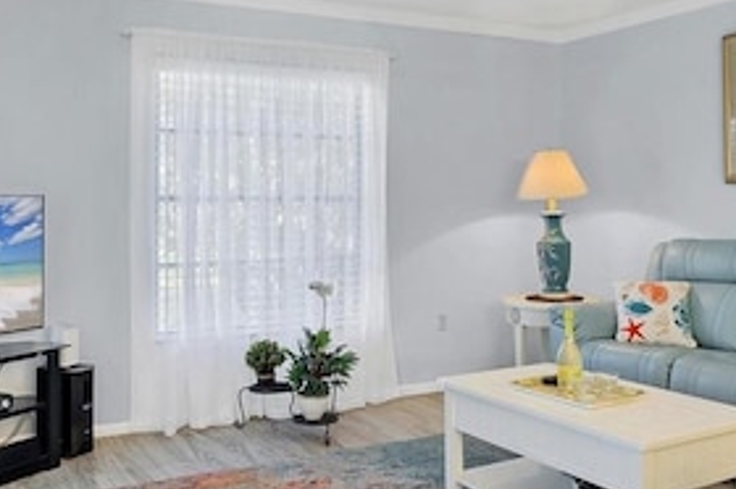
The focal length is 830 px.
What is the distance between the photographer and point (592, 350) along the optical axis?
14.2 feet

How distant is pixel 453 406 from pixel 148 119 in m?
2.24

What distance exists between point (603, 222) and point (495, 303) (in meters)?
0.92

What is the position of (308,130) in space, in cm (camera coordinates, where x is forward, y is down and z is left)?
(488, -69, 35)

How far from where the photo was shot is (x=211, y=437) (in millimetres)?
4473

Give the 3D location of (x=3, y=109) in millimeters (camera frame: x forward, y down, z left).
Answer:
(4138, -691, 1842)

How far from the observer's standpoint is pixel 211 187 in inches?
181

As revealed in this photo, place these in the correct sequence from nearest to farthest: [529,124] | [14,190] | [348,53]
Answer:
[14,190]
[348,53]
[529,124]

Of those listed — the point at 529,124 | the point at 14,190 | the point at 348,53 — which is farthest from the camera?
the point at 529,124

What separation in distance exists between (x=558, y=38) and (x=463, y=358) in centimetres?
237

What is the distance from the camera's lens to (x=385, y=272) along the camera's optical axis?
204 inches

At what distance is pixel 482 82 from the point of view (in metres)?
5.62

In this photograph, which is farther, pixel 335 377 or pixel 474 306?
pixel 474 306

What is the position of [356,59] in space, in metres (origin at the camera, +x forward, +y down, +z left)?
(4.99, -1.14, 0.07)

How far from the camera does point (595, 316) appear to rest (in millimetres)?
4501

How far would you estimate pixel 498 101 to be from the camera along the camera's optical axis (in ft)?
18.7

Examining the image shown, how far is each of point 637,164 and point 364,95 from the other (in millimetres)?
1847

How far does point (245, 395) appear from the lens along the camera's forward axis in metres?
4.82

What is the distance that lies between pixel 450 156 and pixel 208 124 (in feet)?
5.69

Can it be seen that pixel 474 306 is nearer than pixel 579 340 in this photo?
No

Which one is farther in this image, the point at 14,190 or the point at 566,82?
the point at 566,82

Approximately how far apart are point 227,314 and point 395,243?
1227 millimetres

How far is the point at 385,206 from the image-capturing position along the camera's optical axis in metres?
5.17
